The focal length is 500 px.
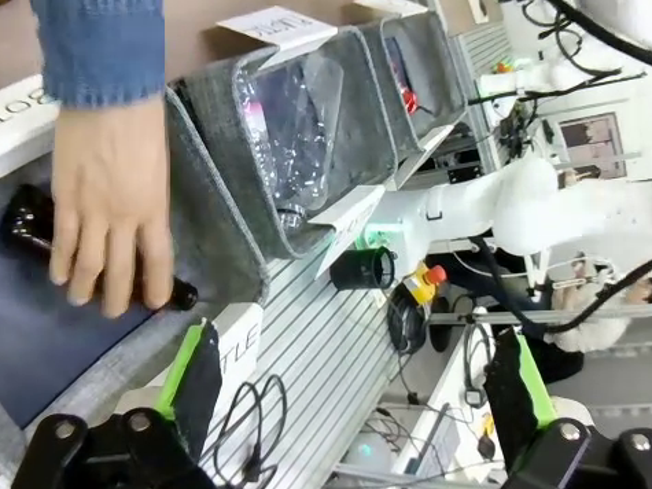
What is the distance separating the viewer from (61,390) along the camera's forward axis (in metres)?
0.381

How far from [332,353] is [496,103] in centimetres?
138.2

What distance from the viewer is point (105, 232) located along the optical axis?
311mm

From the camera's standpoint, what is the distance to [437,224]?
0.988 metres

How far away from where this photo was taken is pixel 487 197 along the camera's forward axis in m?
0.922

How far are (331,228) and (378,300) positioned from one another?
546mm

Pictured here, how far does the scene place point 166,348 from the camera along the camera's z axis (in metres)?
0.435

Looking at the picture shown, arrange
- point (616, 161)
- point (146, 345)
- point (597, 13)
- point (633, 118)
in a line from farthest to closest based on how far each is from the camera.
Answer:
point (633, 118) > point (616, 161) > point (597, 13) > point (146, 345)

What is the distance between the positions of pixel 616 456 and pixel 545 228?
80.3 centimetres

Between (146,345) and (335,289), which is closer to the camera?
(146,345)

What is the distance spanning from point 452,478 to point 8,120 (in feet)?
3.521

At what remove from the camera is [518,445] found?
0.106m

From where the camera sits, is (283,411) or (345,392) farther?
(345,392)

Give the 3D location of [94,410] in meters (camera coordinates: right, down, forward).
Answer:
(-0.192, 0.140, 0.369)

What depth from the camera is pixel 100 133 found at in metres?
0.280

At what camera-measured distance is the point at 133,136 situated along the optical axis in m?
0.289

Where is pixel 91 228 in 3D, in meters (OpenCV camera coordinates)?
(-0.156, -0.009, 0.306)

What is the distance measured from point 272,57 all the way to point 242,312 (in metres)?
0.278

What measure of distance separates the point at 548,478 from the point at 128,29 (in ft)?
0.929

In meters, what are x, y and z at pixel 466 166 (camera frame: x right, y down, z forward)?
(0.604, -0.330, 2.069)

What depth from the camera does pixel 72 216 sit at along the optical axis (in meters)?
0.301

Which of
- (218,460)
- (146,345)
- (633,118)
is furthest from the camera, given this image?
(633,118)
